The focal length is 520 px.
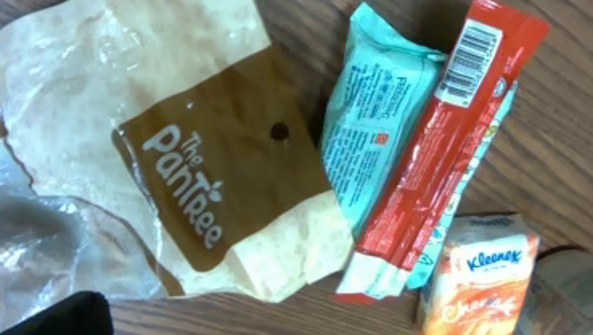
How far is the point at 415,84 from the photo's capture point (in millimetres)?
199

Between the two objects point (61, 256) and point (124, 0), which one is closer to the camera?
point (124, 0)

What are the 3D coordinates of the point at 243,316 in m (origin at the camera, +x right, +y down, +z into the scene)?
(-0.026, 0.076, 0.280)

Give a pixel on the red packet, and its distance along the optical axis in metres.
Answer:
(444, 140), 0.205 metres

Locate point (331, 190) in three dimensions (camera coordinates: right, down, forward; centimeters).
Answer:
(1.5, 0.9, 21.7)

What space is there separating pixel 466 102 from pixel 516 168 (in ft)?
0.275

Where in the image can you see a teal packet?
(375, 124)

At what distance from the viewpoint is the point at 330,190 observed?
0.216 m

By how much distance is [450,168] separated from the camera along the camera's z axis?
0.697ft

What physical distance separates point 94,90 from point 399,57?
4.31 inches

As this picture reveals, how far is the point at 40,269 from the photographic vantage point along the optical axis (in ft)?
0.802

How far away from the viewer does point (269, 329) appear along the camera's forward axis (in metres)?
0.287

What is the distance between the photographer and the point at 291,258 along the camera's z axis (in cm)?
22.3

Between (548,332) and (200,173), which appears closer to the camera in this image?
(200,173)

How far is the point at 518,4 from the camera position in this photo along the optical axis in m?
0.217

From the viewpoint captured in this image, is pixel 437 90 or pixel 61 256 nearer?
pixel 437 90

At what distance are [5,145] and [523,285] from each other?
0.240 metres

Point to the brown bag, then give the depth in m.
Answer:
(179, 148), 0.193 m

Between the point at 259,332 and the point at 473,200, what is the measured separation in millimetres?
132

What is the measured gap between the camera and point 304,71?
0.723 feet
